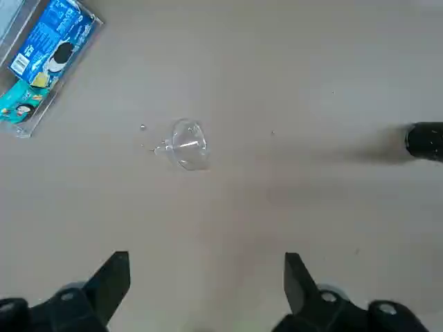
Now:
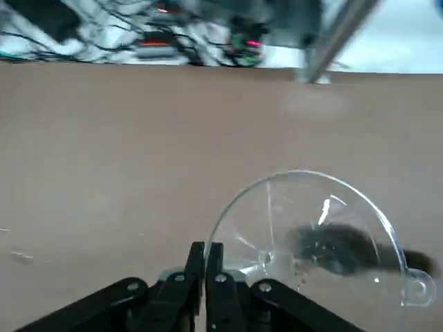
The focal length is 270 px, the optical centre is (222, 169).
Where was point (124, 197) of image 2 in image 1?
[254, 97]
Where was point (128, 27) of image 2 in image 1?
out of view
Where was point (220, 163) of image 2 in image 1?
[346, 64]
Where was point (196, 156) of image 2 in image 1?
[323, 56]
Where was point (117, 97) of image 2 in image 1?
out of view
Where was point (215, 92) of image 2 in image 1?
out of view
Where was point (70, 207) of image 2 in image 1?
[205, 107]
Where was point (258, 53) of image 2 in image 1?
out of view
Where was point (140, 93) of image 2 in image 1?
out of view
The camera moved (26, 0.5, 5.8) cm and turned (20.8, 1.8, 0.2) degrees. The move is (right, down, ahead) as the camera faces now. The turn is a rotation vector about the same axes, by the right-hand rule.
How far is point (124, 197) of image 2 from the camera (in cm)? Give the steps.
Same point in image 1: (254, 97)
Lens distortion: small
With the camera's turn undone = (254, 97) rotated by (-20.8, -1.8, -0.2) degrees = (244, 197)
Disparity in x = 244 - 124 = 120 px
Pixels from centre = 244 - 222 = 22 px
Depth = (focal length * move right - pixels from centre * move ahead) / disparity = (270 * 26 - 22 * 5.8) / 120 = (7020 - 127.6) / 120 = 6892.4 / 120 = 57.4 cm
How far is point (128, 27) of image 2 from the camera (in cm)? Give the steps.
Same point in image 1: out of view, so can't triangulate
Depth: about 61.3 cm
